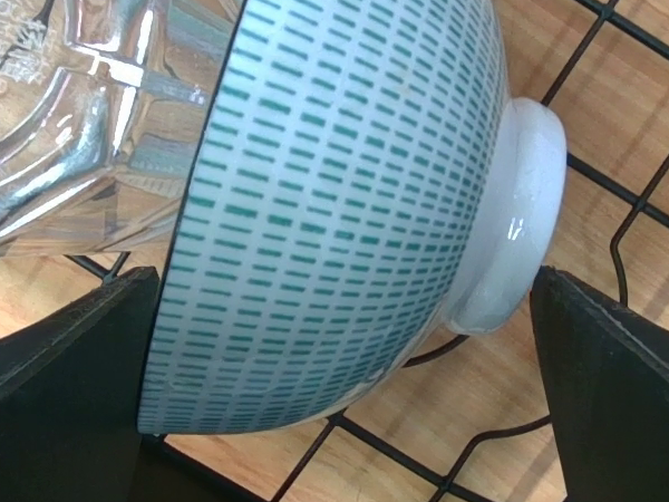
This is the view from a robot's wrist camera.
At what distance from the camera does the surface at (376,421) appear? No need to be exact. 22 cm.
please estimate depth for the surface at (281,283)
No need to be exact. 11 cm.
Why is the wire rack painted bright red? The wire rack isn't red; it's black.
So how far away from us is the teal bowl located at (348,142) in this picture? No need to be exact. 10 cm.
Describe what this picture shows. A white bowl patterned with green dashes lies on its side on a black wire rack over a wood-grain surface, between two dark gripper fingers and next to a clear plastic item.
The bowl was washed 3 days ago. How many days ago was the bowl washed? The bowl was washed 3 days ago.
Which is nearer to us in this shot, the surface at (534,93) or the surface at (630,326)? The surface at (630,326).
